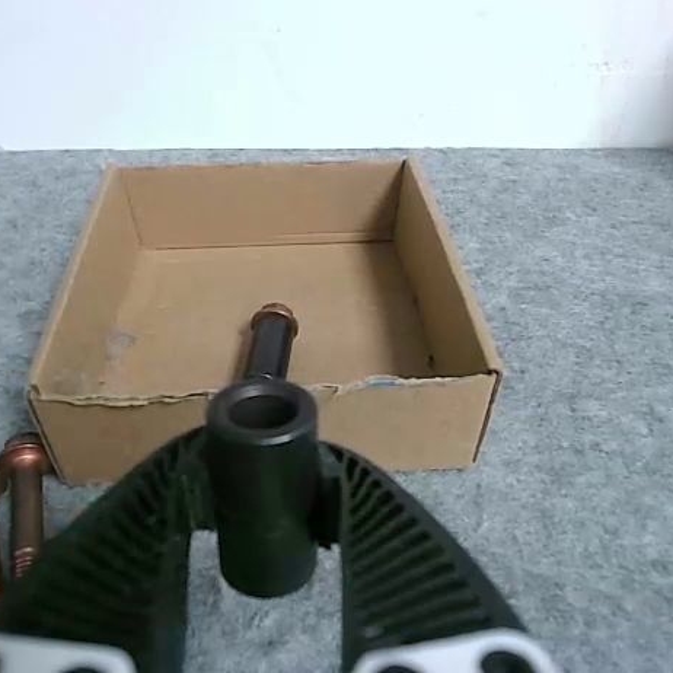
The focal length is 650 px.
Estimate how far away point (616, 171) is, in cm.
43.5
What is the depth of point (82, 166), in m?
0.435
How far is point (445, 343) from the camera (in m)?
0.271
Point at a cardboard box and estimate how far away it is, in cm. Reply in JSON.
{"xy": [188, 246], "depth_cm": 35.8}
